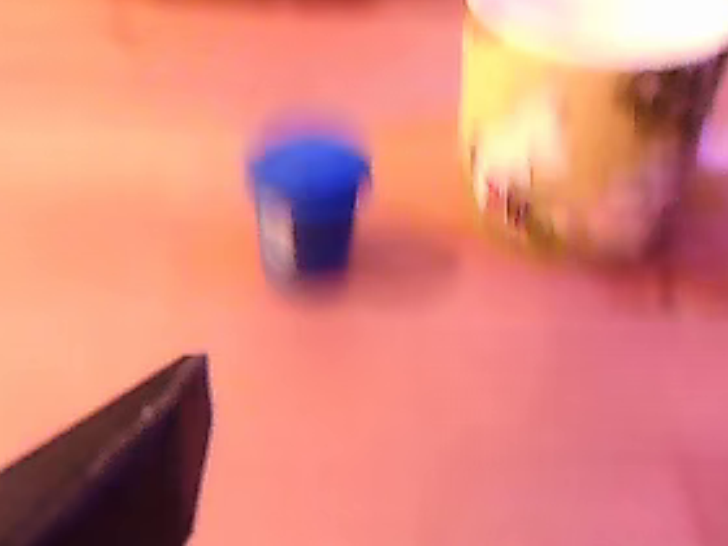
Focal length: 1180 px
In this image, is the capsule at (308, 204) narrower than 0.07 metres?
Yes.
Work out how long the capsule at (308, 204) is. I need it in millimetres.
45 millimetres.
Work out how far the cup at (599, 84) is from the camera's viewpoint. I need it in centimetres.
31.9 centimetres.
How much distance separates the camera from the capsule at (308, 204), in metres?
0.314 metres.
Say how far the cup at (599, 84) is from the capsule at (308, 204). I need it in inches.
3.3 inches.
